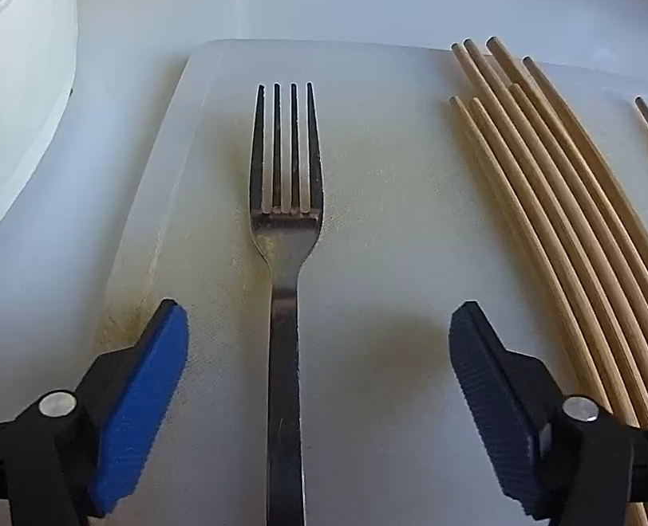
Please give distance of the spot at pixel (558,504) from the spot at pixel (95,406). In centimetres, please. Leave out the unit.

7.8

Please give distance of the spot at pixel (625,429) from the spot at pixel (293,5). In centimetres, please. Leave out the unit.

23.6

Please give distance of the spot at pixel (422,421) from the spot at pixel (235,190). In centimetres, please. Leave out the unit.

9.0

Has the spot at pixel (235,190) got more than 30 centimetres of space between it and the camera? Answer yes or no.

no

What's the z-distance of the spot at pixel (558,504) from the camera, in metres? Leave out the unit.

0.064

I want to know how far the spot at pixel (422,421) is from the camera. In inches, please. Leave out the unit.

4.7

